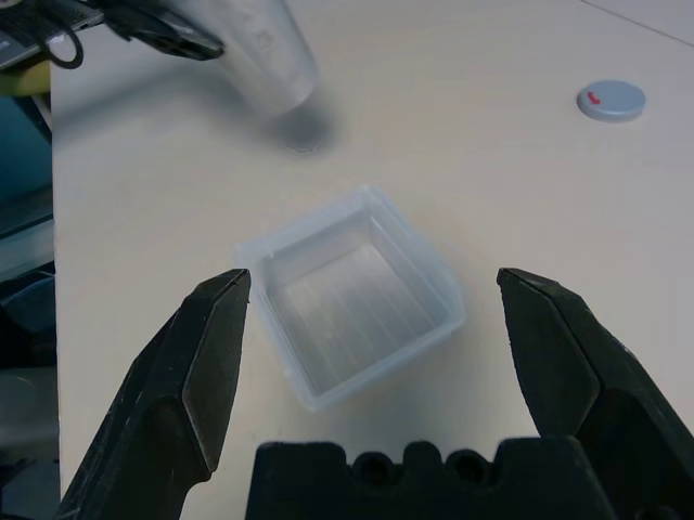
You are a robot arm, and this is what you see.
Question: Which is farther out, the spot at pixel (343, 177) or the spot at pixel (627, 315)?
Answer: The spot at pixel (343, 177)

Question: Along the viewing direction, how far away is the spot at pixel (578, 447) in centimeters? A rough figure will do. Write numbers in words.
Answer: Six centimetres

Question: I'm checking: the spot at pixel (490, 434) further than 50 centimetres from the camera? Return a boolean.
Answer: False

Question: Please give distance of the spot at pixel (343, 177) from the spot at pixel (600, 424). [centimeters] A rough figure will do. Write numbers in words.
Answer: Thirty centimetres

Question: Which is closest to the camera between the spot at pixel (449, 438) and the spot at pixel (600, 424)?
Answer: The spot at pixel (600, 424)

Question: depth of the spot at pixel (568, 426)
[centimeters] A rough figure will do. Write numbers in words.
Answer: Eight centimetres

